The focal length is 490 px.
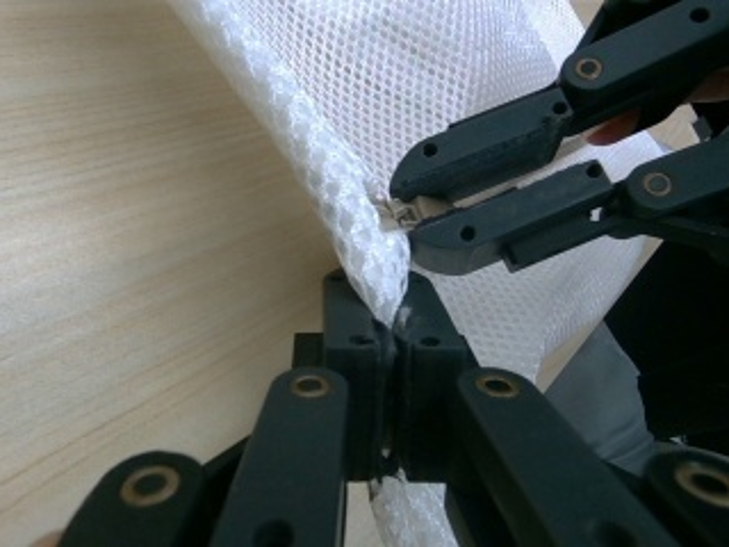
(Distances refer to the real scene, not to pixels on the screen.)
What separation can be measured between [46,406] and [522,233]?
0.358 feet

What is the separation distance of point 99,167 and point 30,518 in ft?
0.28

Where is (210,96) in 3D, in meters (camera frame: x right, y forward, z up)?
(-0.051, 0.160, 0.059)

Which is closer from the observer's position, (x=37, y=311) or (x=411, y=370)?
(x=411, y=370)

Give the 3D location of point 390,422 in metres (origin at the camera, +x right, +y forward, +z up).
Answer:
(0.004, 0.083, -0.025)

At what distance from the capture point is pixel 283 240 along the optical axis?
160 millimetres

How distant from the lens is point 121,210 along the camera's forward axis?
128 mm

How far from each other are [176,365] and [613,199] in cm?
10.9

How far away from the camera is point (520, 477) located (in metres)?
0.05

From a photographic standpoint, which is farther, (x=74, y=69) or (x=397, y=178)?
(x=74, y=69)

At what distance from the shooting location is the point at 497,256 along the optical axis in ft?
0.37

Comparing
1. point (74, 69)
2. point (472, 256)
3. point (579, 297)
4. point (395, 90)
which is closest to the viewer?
point (472, 256)

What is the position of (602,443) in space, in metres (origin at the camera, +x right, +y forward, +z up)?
(0.158, 0.338, -0.113)

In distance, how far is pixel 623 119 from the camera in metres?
0.12

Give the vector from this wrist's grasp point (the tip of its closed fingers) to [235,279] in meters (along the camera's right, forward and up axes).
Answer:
(-0.041, 0.031, 0.005)

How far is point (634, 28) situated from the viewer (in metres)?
0.10

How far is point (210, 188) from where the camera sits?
0.15 metres

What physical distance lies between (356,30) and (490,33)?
73 mm

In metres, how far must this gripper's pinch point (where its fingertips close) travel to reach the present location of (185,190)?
0.07

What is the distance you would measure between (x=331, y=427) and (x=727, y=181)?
0.09 m

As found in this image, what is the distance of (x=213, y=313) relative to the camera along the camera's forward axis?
13.6 centimetres

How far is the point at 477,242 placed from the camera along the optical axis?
10.2cm

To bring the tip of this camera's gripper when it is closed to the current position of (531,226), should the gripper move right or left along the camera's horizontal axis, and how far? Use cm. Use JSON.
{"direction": "right", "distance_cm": 3.1}

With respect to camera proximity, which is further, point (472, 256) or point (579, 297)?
point (579, 297)

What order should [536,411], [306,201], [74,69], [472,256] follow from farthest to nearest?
[306,201], [74,69], [472,256], [536,411]

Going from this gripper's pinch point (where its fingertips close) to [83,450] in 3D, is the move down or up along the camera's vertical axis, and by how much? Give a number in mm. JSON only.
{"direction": "down", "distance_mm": 33}
